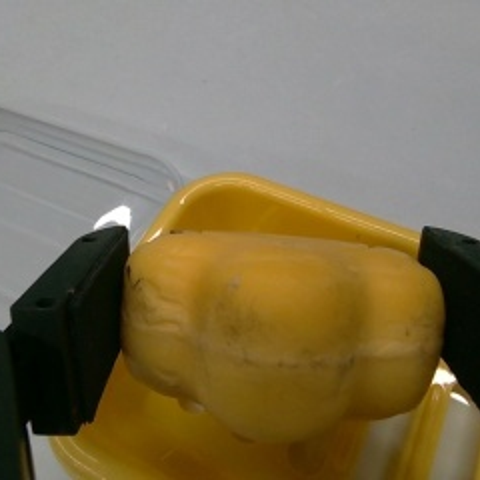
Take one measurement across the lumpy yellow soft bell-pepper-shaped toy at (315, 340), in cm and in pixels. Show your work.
Real size: about 5.8 cm
Edges: (122, 330), (439, 347)
Size in pixels = sqrt((439 - 122)^2 + (347 - 330)^2) = 317 px
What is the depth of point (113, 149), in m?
0.197
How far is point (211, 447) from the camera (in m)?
0.122
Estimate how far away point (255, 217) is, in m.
0.138
